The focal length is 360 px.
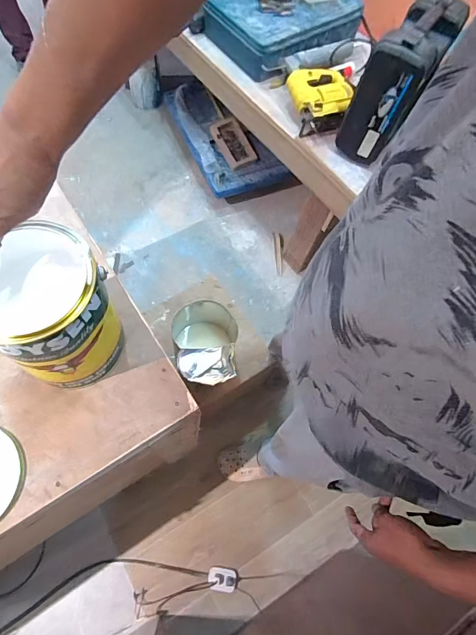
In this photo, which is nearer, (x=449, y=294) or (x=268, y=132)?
(x=449, y=294)

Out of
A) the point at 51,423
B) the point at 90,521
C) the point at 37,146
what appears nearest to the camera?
the point at 37,146

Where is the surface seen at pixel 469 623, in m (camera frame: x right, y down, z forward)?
(0.353, 0.472, 0.561)

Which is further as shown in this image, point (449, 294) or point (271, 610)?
point (271, 610)

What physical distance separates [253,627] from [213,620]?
24.8 cm

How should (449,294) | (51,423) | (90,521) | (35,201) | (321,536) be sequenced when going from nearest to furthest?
(449,294)
(35,201)
(51,423)
(90,521)
(321,536)

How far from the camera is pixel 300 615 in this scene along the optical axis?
0.85m

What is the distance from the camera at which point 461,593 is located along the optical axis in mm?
387

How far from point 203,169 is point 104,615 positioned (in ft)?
5.40

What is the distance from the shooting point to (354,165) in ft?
3.61

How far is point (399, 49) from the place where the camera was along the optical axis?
33.81 inches

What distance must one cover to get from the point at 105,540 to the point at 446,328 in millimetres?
1234

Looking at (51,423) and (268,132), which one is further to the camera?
(268,132)

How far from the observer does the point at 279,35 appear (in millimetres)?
1204

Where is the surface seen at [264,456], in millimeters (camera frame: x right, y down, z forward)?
(78, 434, 1103)

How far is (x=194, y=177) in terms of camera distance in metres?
1.78

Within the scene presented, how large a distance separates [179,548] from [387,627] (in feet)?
2.00

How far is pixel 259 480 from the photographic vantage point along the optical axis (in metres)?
1.21

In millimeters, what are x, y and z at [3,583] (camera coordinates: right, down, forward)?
(-704, 795, 989)

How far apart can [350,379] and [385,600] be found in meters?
0.82

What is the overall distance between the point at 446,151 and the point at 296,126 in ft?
3.69

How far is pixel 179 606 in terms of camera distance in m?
1.01

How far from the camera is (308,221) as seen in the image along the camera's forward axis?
1.61 metres
